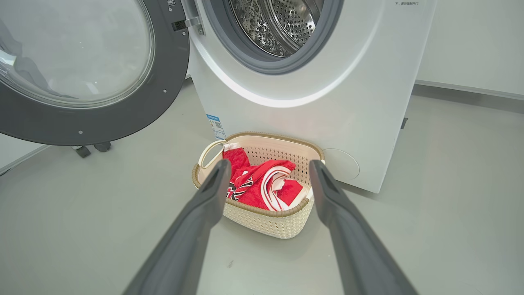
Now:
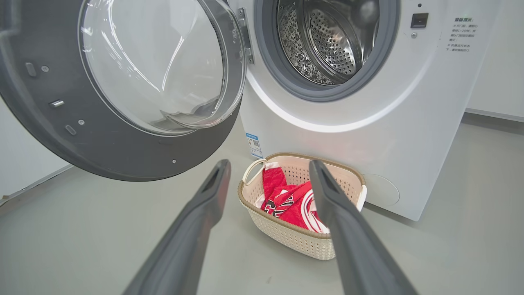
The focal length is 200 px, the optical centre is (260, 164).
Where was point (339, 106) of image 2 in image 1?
[294, 78]
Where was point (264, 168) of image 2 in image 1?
[223, 149]
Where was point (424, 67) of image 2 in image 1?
[372, 30]
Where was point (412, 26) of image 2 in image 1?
out of view
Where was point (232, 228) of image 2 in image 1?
hidden
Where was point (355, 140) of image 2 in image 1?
[312, 115]
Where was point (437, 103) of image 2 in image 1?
[387, 69]
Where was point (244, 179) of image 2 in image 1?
[200, 162]
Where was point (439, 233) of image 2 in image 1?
[396, 204]
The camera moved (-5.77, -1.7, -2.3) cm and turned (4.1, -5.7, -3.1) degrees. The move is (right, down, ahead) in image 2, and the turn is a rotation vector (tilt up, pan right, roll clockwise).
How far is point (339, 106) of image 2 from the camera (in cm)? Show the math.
Same point in image 1: (294, 78)
Lens distortion: small
With the camera's turn undone = (294, 78) rotated by (-4.1, 5.7, 3.1) degrees = (318, 95)
Shift in x = 318 - 339 = -21 px
Pixels from centre = 318 - 260 = 58 px
Depth = (focal length · move right - pixels from centre · move ahead) / shift = (200 · (-5.77) - 58 · (-2.3)) / (-21) = (-1154 - (-133.4)) / (-21) = -1020.6 / (-21) = 48.6 cm
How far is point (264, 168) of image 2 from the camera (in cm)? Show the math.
Same point in image 1: (223, 149)
Lens distortion: small
With the camera's turn undone = (223, 149) rotated by (-4.1, 5.7, 3.1) degrees = (244, 162)
Shift in x = 244 - 264 = -20 px
Pixels from centre = 244 - 260 = -16 px
Depth = (focal length · move right - pixels from centre · move ahead) / shift = (200 · (-5.77) - (-16) · (-2.3)) / (-20) = (-1154 - 36.8) / (-20) = -1190.8 / (-20) = 59.5 cm
